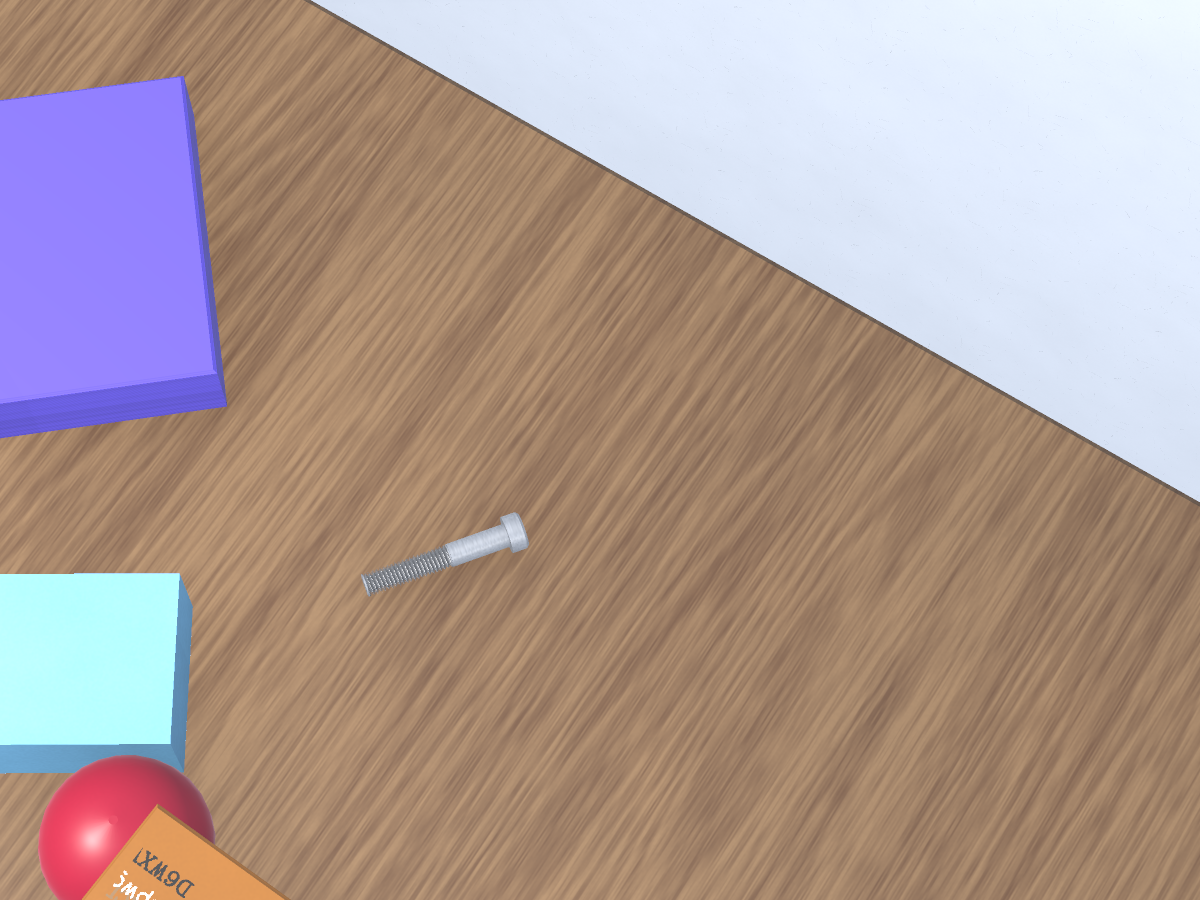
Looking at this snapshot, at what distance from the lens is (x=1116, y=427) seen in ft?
4.025

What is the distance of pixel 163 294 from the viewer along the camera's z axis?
2.249ft

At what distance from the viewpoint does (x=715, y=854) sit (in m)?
0.654

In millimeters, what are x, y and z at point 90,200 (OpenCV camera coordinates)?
(-127, -62, 695)

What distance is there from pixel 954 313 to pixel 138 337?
60.8 centimetres

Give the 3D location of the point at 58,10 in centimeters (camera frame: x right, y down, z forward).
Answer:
(-14.4, -11.7, 74.2)

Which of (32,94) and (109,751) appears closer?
(109,751)

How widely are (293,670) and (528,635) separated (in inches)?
2.26

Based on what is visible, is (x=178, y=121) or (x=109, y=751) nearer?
(x=109, y=751)

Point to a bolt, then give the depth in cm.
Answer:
(452,554), 67.5 cm

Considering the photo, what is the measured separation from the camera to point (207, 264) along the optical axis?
2.292ft

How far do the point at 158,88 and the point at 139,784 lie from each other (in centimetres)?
18.8

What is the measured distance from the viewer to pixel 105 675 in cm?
64.6

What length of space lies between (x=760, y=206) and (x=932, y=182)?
0.410ft

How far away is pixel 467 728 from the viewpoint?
26.22 inches

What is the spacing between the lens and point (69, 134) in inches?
27.66

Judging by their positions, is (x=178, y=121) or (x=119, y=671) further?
(x=178, y=121)

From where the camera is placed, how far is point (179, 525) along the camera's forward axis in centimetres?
68.6
